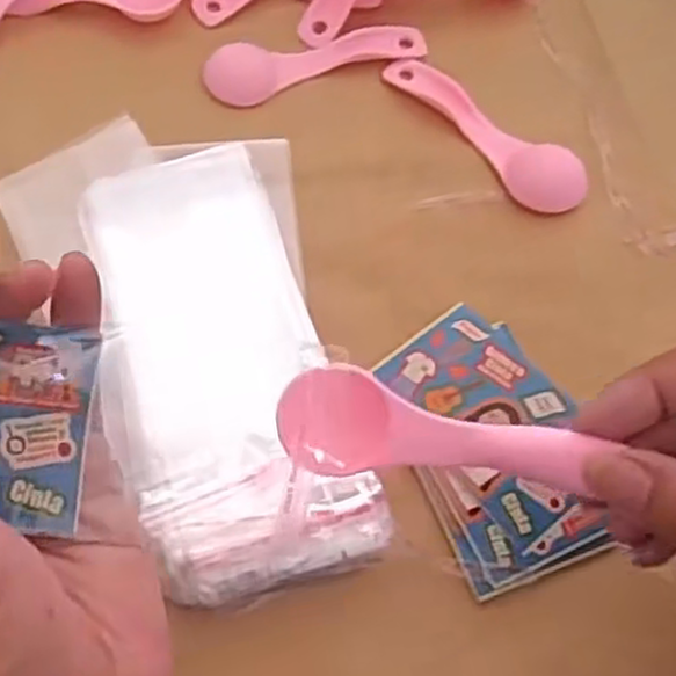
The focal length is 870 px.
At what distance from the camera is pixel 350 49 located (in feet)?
1.438

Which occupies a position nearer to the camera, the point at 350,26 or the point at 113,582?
the point at 113,582

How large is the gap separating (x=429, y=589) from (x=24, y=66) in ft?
1.003

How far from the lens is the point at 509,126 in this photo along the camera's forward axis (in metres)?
0.434

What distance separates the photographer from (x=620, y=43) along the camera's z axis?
0.459 m

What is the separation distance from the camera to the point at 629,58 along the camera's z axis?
453mm

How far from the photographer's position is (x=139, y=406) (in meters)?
0.338

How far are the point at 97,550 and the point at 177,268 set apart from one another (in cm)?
14.3

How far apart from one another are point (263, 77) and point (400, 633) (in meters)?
0.263

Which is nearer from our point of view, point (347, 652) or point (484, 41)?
point (347, 652)

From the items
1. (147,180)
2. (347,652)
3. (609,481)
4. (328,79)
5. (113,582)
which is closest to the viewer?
(113,582)

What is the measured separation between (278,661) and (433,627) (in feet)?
0.188

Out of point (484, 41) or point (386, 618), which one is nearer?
point (386, 618)

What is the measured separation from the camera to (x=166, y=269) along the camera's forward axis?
0.361 metres

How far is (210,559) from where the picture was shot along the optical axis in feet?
1.025

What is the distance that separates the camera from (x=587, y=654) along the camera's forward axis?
1.109 ft

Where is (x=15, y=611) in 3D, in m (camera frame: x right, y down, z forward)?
(-0.079, 0.067, 0.208)

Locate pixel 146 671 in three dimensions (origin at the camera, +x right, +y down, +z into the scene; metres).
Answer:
(-0.054, 0.092, 0.242)

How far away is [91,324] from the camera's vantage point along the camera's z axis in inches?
9.95

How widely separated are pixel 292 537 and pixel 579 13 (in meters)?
0.340

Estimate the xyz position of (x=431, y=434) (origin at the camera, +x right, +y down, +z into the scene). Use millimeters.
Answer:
(29, 30, 284)

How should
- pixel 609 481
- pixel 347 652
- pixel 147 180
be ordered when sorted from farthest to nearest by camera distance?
1. pixel 147 180
2. pixel 347 652
3. pixel 609 481
